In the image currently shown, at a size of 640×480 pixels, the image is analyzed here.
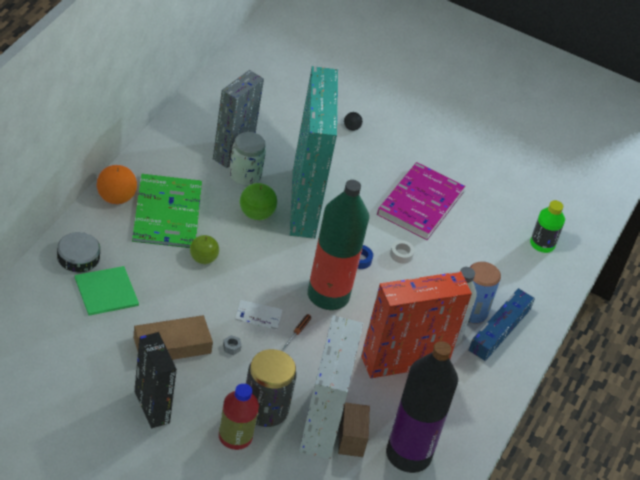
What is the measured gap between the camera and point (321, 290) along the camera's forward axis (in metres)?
3.046

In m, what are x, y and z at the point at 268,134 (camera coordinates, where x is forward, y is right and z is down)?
(3.408, -0.114, -0.234)

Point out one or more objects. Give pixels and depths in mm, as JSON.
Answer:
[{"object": "box", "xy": [237, 113], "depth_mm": 3211}, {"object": "book", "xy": [167, 211], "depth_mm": 3186}]

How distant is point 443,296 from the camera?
2.855 m

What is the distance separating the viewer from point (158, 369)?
8.892 ft

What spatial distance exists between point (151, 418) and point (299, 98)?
99.0 cm

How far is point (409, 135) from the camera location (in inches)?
136.75

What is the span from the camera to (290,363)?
2.803 metres

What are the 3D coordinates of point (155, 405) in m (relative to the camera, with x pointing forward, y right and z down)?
(2.771, -0.296, 0.298)

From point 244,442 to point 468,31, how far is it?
139.4 centimetres

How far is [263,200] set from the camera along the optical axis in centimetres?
317.2

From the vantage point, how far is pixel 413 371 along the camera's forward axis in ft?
8.816

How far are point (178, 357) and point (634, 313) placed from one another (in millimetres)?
1687

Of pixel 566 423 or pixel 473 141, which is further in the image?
pixel 566 423

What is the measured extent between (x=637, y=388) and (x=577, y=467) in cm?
33.0

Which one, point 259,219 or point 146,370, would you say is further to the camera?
point 259,219

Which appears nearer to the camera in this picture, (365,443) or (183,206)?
(365,443)

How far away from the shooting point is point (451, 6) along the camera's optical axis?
382.4cm
